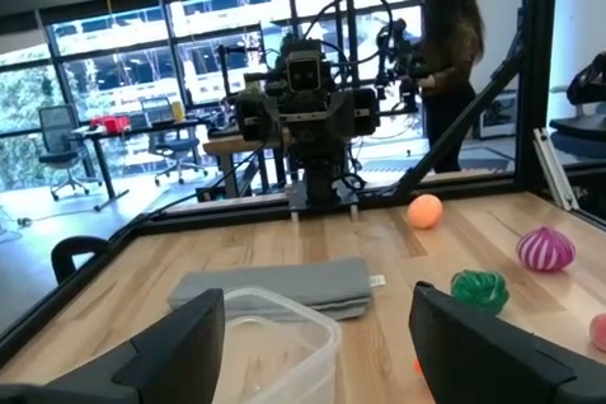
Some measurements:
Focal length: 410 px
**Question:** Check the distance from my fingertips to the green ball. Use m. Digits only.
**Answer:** 0.341

